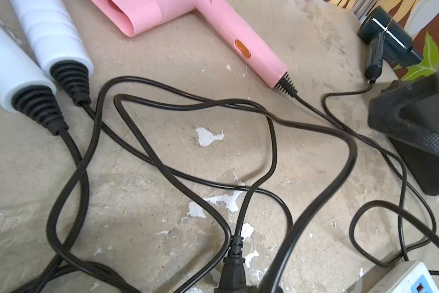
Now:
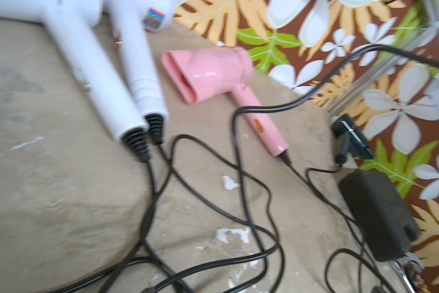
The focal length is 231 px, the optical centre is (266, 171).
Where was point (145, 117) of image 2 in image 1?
[51, 68]
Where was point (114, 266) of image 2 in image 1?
[27, 285]
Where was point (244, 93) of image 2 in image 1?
[214, 5]
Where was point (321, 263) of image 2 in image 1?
[346, 215]
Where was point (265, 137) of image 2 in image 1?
[254, 63]
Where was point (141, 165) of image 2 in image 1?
[60, 139]
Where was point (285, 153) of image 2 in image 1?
[285, 80]
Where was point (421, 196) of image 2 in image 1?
out of view
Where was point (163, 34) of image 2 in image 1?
out of view
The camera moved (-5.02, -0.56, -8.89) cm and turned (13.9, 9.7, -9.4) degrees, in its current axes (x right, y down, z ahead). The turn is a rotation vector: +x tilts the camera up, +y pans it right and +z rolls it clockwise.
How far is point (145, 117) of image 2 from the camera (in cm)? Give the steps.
In image 1: (51, 68)
Lens distortion: small, but non-square pixels can throw off triangulation
Depth by eye ~ 24.9 cm
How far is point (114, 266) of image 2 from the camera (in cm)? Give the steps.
In image 1: (27, 285)
Lens distortion: small, but non-square pixels can throw off triangulation
Depth by eye ~ 17.9 cm
